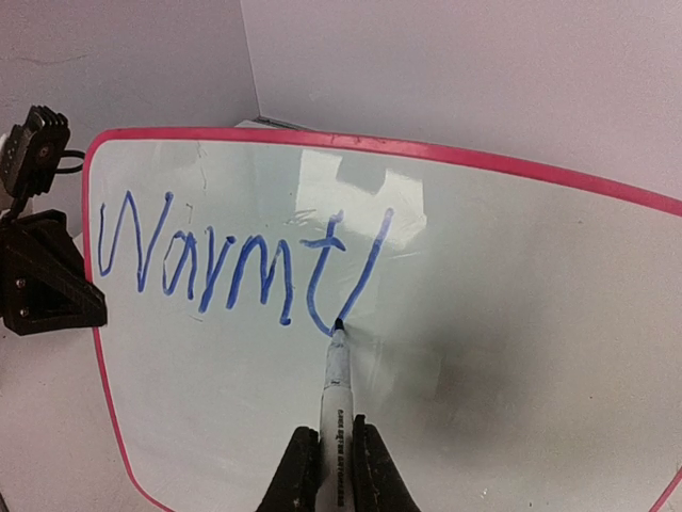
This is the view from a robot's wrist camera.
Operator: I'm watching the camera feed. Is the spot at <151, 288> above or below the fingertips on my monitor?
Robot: above
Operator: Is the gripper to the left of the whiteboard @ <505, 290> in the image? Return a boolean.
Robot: true
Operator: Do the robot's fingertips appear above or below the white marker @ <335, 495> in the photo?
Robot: above
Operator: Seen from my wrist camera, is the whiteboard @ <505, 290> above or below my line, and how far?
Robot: 24 mm up
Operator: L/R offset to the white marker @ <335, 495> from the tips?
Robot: 2 mm left
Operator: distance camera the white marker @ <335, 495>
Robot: 69 mm
